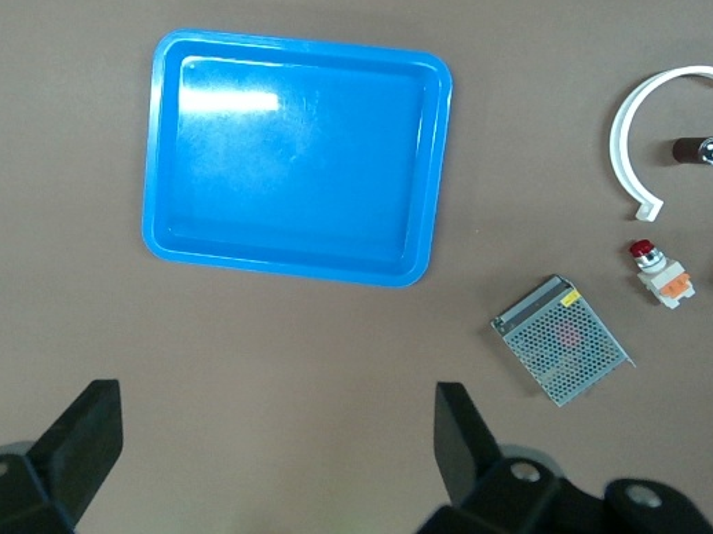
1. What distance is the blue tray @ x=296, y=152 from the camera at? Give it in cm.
approx. 62.8 centimetres
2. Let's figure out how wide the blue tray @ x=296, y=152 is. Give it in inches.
approx. 13.0 inches
